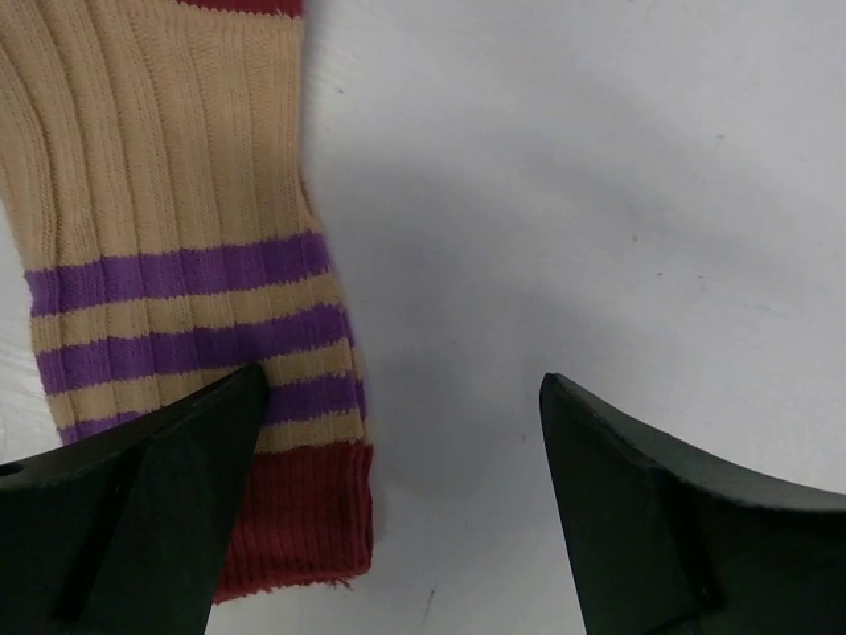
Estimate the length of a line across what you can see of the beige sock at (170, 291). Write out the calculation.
Actual size ≈ 7.8 cm
Opposite edges: (30, 314), (330, 265)
Size in the image = √((330 − 30)² + (314 − 265)²) = 304 px
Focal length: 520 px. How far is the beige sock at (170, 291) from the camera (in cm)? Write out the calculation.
Depth = focal length × actual size / size in the image = 520 × 7.8 / 304 = 13.3 cm
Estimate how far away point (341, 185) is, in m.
0.15
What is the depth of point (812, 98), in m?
0.17
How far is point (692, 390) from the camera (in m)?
0.19
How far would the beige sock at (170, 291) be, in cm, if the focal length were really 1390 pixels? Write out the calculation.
Depth = focal length × actual size / size in the image = 1390 × 7.8 / 304 = 35.7 cm
